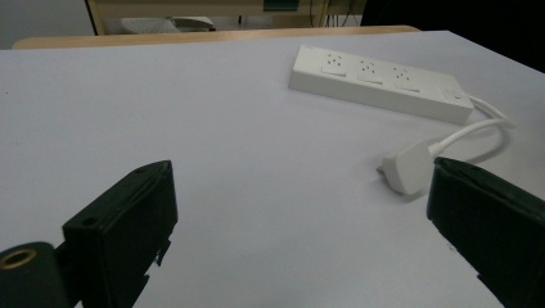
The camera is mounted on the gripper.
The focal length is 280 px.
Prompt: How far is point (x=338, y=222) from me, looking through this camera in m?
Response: 0.202

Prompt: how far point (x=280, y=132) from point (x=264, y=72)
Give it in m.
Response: 0.127

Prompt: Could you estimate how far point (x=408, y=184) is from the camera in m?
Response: 0.224

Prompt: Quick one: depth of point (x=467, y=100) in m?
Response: 0.328

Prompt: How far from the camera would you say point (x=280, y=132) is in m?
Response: 0.274

